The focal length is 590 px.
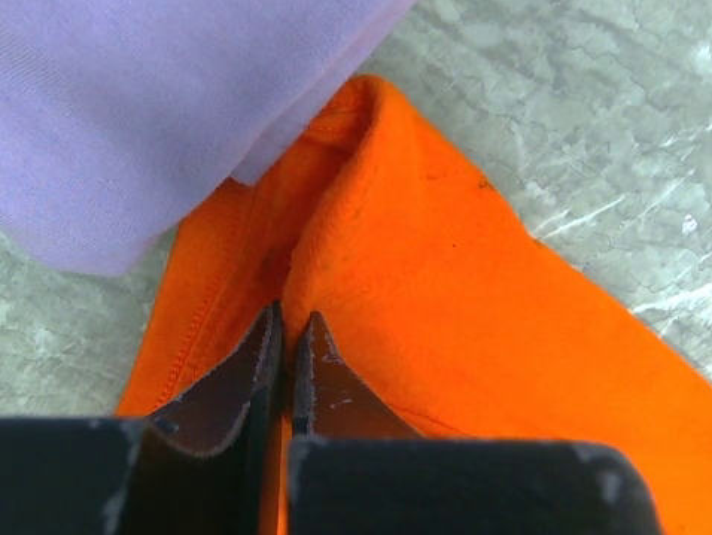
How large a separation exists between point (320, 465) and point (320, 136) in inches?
5.28

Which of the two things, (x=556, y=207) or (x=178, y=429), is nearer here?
(x=178, y=429)

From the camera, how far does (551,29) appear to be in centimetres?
17.4

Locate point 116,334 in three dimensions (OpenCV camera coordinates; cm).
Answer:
(-7.1, 2.0, 17.0)

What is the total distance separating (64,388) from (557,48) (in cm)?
18.1

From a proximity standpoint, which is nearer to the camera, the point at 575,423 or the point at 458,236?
the point at 458,236

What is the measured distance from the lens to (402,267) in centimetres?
18.2

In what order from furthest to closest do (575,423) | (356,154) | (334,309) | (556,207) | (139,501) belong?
(575,423)
(556,207)
(334,309)
(356,154)
(139,501)

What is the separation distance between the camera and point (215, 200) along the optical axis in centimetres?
15.9

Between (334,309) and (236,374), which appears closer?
(236,374)

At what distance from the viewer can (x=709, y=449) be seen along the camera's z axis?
26.6 cm

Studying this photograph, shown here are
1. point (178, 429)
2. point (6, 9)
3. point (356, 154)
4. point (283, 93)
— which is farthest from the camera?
point (356, 154)

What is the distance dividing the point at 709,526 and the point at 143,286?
0.288 meters

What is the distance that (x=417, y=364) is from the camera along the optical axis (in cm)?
20.0

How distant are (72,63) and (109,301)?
8.1 centimetres

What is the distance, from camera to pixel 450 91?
172 millimetres

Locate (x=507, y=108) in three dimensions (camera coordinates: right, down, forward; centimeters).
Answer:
(4.6, -4.9, 18.0)

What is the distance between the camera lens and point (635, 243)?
0.216 meters

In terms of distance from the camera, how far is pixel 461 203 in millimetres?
180

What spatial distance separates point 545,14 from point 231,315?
0.419 ft

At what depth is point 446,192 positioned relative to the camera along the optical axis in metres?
0.177

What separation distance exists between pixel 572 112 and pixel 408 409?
11.2cm

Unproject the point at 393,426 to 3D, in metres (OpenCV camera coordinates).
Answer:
(0.005, 0.021, 0.079)
